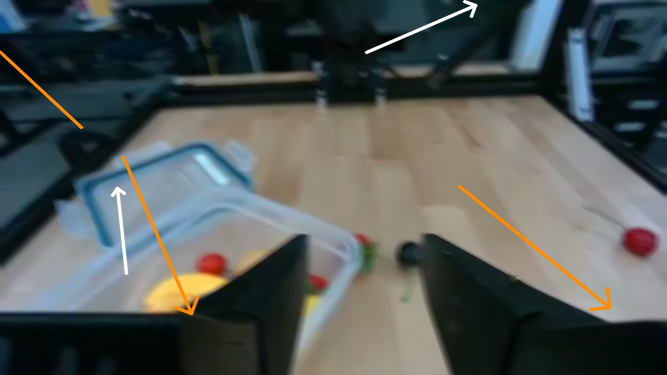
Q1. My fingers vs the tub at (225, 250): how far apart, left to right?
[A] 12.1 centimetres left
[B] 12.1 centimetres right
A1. A

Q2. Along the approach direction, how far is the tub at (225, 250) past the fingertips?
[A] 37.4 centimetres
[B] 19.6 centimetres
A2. B

